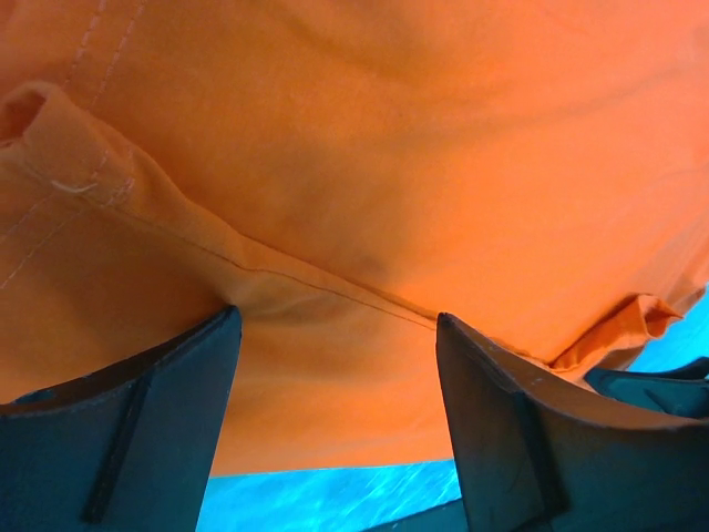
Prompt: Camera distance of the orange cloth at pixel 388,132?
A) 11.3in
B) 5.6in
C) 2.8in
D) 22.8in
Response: B)

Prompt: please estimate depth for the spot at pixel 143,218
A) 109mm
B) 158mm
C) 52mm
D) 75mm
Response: A)

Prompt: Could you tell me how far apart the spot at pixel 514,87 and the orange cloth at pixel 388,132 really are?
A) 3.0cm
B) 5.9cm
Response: B)

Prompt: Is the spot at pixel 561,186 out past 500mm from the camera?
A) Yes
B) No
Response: B)

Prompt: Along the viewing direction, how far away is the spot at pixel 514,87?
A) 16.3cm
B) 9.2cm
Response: A)

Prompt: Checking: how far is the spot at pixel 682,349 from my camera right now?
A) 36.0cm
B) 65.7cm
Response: B)

